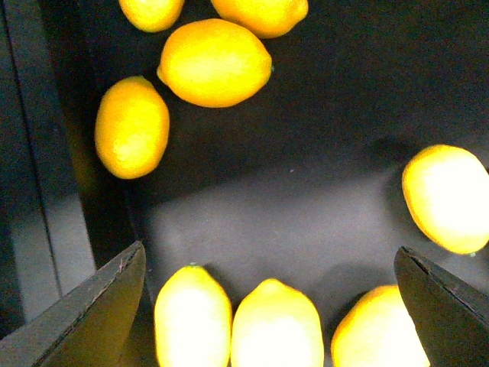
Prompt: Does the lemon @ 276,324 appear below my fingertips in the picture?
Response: yes

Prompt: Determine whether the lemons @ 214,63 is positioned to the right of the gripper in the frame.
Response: no

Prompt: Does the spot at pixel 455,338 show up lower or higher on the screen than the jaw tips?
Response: lower

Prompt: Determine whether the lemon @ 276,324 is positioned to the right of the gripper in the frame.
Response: yes

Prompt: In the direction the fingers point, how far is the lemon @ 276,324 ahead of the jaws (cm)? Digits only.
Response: 4.6

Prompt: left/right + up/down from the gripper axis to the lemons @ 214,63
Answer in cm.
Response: 3.1 to the left; 3.7 up

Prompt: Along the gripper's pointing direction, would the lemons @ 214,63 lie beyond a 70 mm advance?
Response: yes

